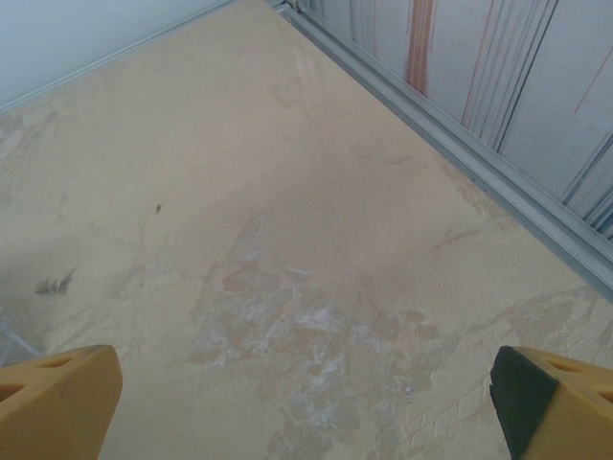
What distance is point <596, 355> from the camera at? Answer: Approx. 8.3 inches.
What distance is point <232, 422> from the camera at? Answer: Approx. 8.8 inches.
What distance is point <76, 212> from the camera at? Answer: Approx. 13.1 inches.
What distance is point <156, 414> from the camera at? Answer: Approx. 9.2 inches.
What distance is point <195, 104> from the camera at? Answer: Approx. 15.1 inches.
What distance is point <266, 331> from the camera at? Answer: Approx. 9.8 inches.
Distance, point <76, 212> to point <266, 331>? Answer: Approx. 8.4 inches.
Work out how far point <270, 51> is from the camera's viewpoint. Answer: Approx. 16.2 inches.
